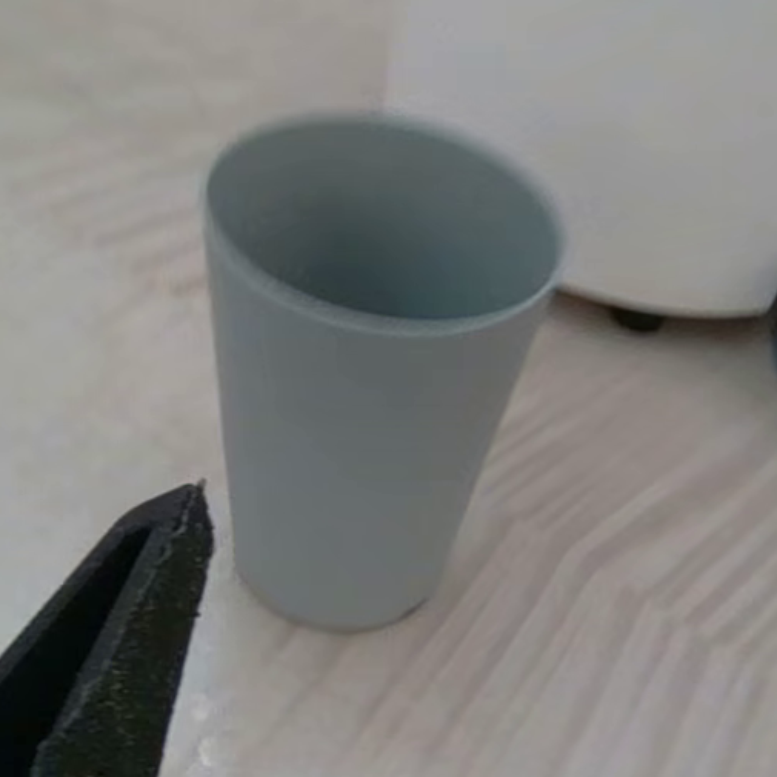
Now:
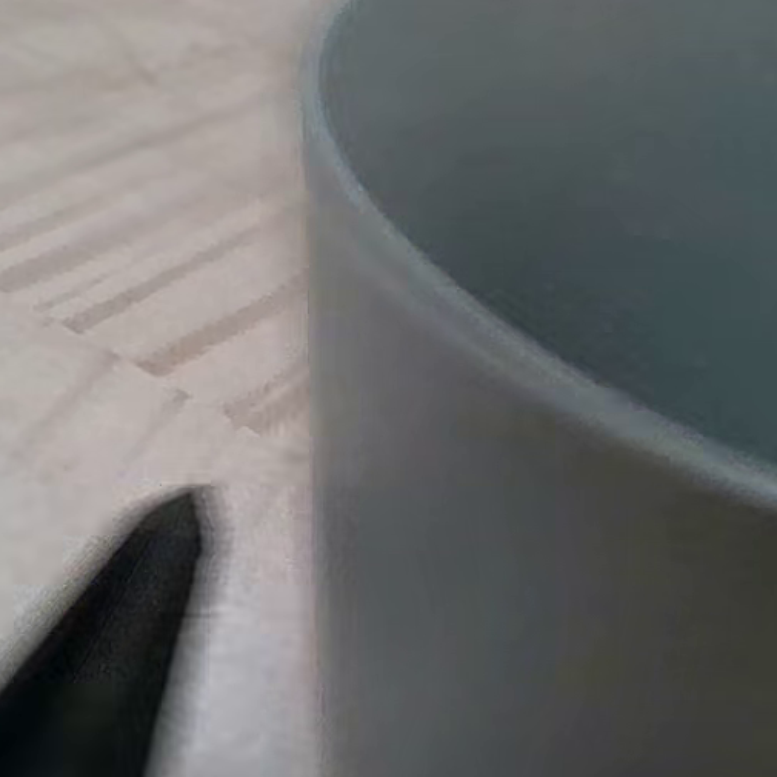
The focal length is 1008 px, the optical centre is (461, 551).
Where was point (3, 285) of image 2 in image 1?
[97, 241]
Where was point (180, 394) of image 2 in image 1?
[188, 308]
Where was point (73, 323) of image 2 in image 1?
[134, 265]
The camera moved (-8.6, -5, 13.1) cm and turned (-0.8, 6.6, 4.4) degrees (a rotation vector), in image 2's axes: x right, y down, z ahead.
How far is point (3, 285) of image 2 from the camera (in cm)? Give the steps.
Same point in image 1: (97, 241)
Lens distortion: small
Corrected for the turn = (97, 241) rotated by (0.8, -6.6, -4.4) degrees = (-68, 244)
Shift in x = -68 − 3 = -71 px
Pixels from centre = -68 − 461 = -529 px
Depth = (focal length × move right − pixels from centre × move ahead) / shift = (1008 × (-8.6) − (-529) × 13.1) / (-71) = (-8668.8 − (-6929.9)) / (-71) = -1738.9 / (-71) = 24.5 cm
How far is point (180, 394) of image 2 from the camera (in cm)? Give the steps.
Same point in image 1: (188, 308)
Lens distortion: small
Corrected for the turn = (188, 308) rotated by (0.8, -6.6, -4.4) degrees = (38, 310)
Shift in x = 38 − 180 = -142 px
Pixels from centre = 38 − 461 = -423 px
Depth = (focal length × move right − pixels from centre × move ahead) / shift = (1008 × (-8.6) − (-423) × 13.1) / (-142) = (-8668.8 − (-5541.3)) / (-142) = -3127.5 / (-142) = 22.0 cm
